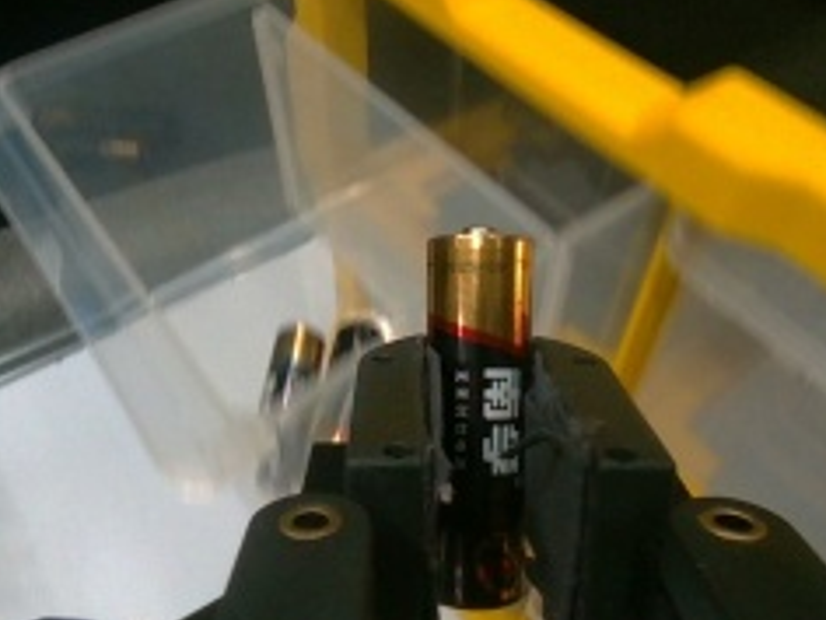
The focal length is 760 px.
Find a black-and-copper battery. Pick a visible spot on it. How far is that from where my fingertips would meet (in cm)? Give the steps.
Where the fingertips would meet: pixel (461, 408), depth ≈ 11.2 cm
Black-and-copper battery: pixel (481, 257), depth ≈ 8.8 cm
Forward = object depth - fingertip depth = 8.8 - 11.2 = -2.4 cm
Right of the fingertips ≈ 0.0 cm
Down from the fingertips ≈ -1.9 cm
Total distance = √(forward² + right² + down²) = √((-2.4)² + 0.0² + (-1.9)²) = 3.1 cm
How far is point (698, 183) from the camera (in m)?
0.131
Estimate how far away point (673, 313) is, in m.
0.172
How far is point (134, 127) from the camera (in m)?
0.198
